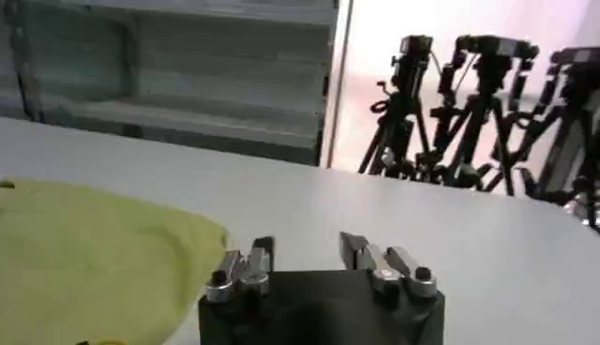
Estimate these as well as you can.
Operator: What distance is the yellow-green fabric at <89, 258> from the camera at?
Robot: 23.5 centimetres
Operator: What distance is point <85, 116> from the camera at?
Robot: 110.1 centimetres
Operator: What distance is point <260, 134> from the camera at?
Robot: 101.1 centimetres
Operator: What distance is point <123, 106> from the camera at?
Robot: 116.8 centimetres
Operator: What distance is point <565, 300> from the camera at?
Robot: 26.8 centimetres
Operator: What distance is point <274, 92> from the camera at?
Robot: 131.2 centimetres
